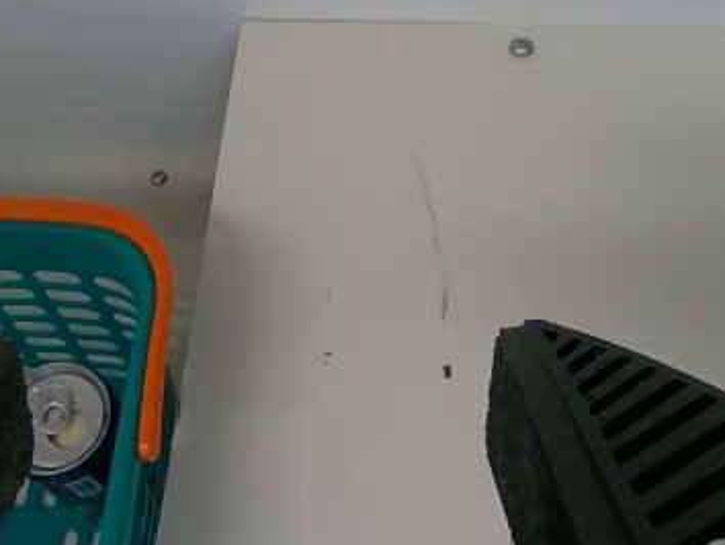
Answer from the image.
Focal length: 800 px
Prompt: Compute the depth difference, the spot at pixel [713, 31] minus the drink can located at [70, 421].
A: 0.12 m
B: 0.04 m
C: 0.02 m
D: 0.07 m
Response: A

